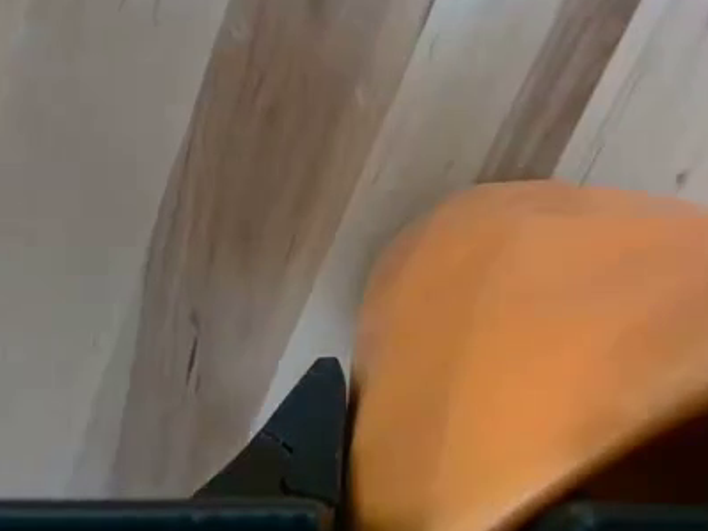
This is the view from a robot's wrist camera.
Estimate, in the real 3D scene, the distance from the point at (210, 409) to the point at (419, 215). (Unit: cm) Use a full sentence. The distance from the point at (210, 409) to the point at (419, 215) is 7.7 centimeters.
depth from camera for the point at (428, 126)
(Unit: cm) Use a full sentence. Judging by eye, the point at (428, 126) is 14.2 centimeters from the camera.
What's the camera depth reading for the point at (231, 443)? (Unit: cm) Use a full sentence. Seen from the camera, the point at (231, 443) lies at a depth of 15.9 centimeters.
